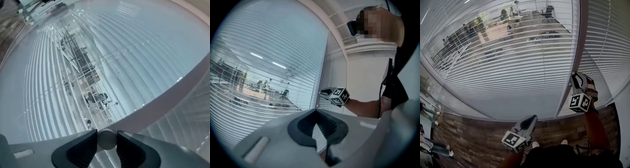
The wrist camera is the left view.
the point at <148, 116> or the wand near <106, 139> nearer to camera the wand near <106, 139>
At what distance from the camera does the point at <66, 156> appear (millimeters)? 39 mm
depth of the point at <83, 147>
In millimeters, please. 61 mm
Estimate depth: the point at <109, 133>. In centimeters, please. 9.1 cm
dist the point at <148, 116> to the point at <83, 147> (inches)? 4.4 in
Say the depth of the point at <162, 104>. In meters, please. 0.113 m
